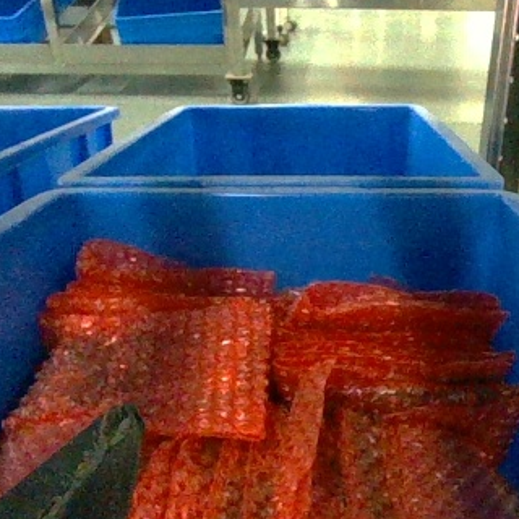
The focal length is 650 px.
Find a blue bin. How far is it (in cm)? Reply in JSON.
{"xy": [239, 148], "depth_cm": 93.7}
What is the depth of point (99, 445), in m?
0.086
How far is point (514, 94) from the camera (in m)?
0.740
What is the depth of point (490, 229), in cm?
48.7
